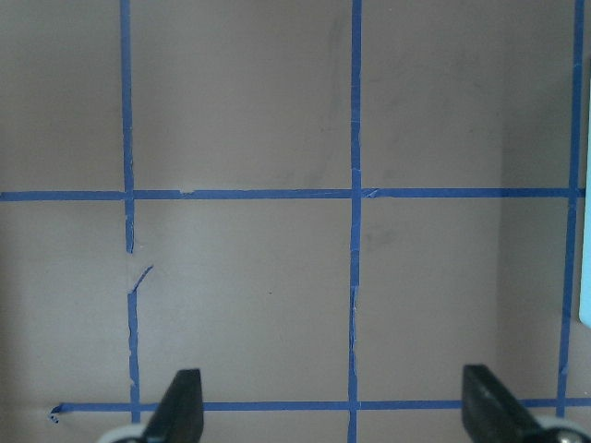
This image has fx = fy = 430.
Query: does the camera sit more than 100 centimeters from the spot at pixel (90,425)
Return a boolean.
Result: False
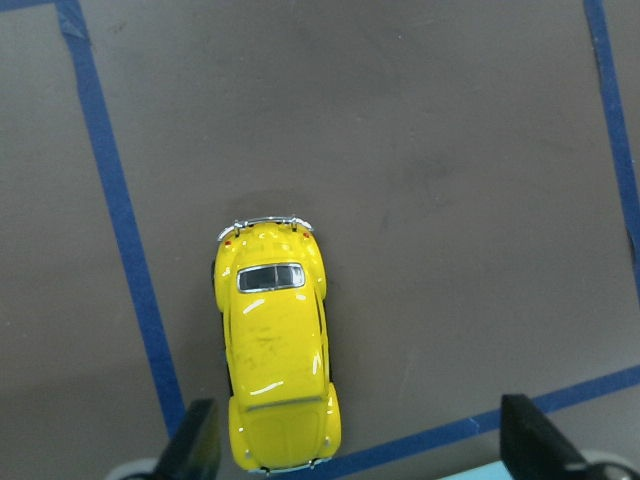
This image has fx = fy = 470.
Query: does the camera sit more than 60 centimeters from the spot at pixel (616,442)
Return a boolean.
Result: False
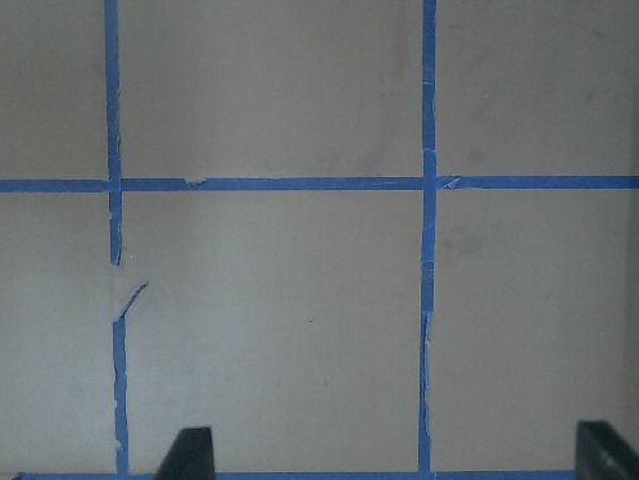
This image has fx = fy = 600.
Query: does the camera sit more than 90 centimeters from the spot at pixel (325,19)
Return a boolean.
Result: False
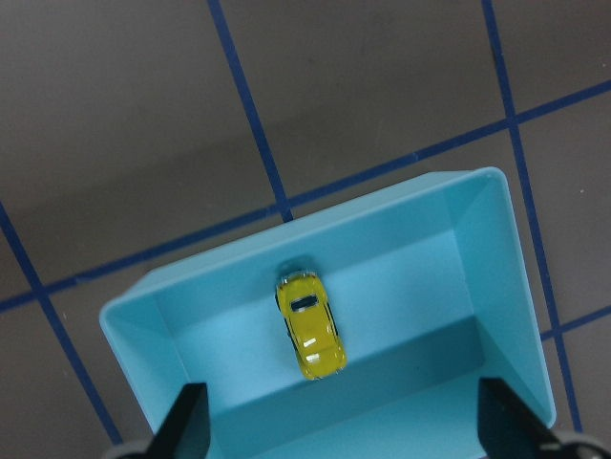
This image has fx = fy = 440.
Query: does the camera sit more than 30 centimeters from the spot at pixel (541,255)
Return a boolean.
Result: True
